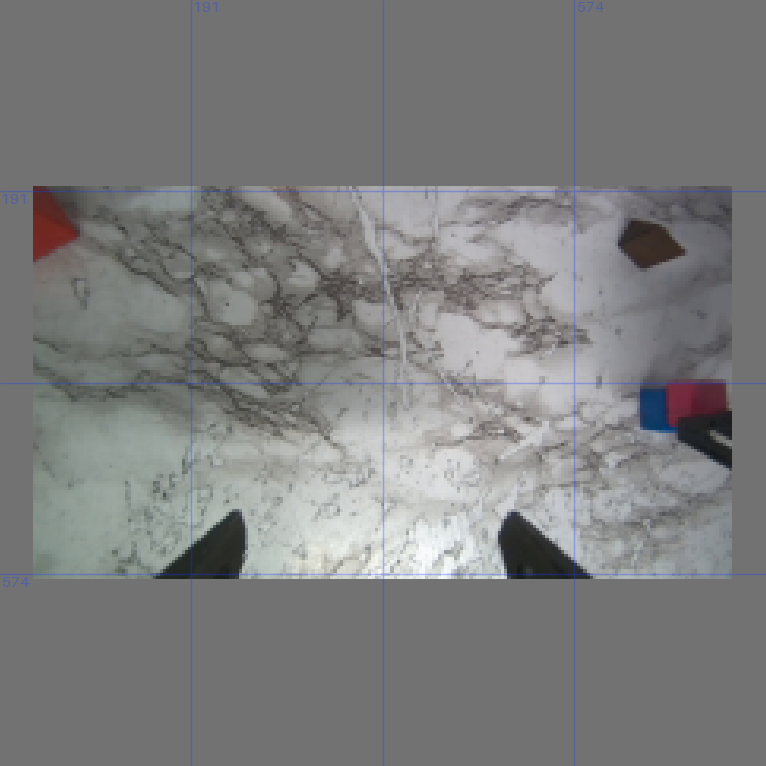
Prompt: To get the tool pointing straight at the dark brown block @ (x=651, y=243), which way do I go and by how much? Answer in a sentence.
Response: Adjust 20.7 cm to the right and 8.3 cm up.

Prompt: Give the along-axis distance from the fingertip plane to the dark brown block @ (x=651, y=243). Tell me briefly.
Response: About 15.1 cm along the axis.

